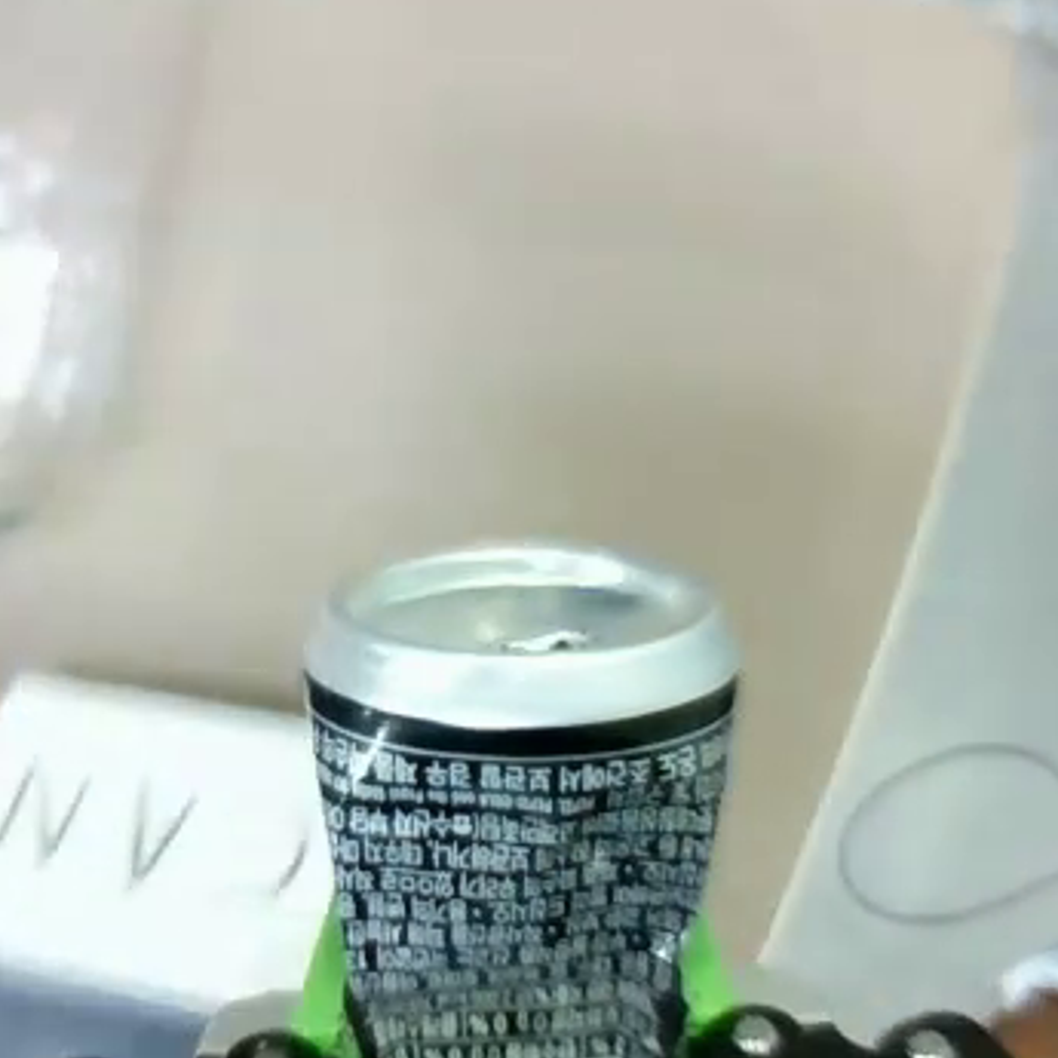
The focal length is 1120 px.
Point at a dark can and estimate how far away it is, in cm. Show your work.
Position in the image: (522, 890)
Opposite edges: (340, 933), (690, 925)
Span in pixels = √((690 - 340)² + (933 - 925)²) = 350 px
True span ≈ 3.8 cm
Distance from the camera = focal length × true span / span in pixels = 1120 × 3.8 / 350 = 12.2 cm
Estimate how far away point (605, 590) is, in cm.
12.6
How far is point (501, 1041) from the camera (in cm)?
11.8
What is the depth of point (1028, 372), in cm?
117.1
